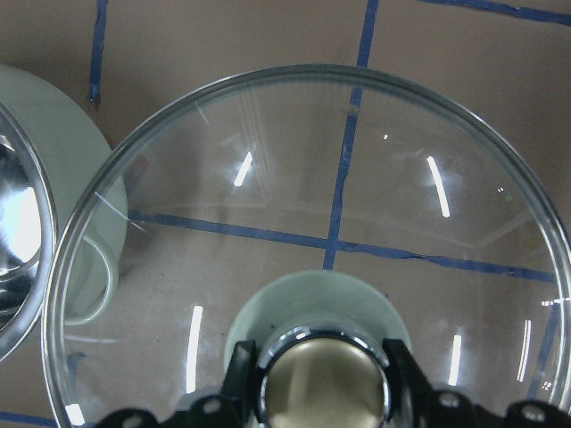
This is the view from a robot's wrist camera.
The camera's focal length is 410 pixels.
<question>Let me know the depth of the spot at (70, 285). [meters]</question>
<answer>0.194</answer>
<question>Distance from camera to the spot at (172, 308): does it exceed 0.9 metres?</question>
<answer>no</answer>
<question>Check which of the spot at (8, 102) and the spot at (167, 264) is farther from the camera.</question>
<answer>spot at (167, 264)</answer>
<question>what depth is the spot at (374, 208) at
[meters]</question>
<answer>0.383</answer>
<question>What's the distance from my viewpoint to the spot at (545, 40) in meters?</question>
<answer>0.375</answer>
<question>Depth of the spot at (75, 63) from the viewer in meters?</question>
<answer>0.382</answer>
